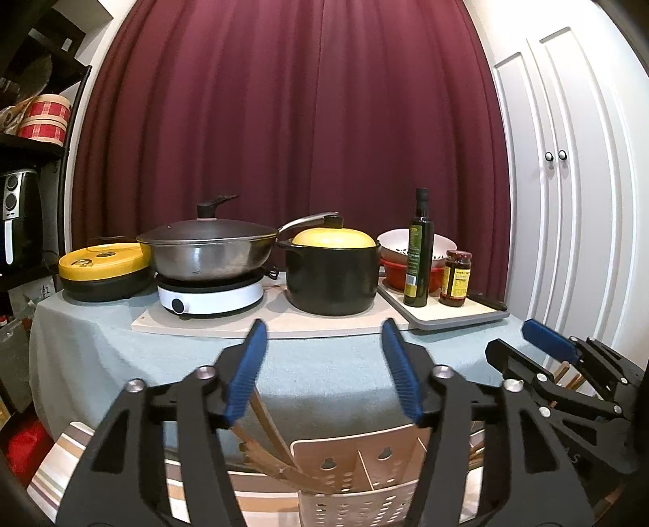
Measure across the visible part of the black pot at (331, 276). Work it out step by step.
Actual span: about 21.1 cm
Edges: (285, 273), (378, 256)
Apparent span = sqrt((378 - 285)^2 + (273 - 256)^2) = 95 px
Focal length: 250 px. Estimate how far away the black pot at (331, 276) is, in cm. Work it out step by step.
Distance = focal length * actual span / apparent span = 250 * 21.1 / 95 = 55.5 cm
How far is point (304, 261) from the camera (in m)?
0.516
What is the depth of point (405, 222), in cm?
91.1
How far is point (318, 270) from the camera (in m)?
0.510
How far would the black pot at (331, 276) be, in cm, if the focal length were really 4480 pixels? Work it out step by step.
Distance = focal length * actual span / apparent span = 4480 * 21.1 / 95 = 995.0 cm
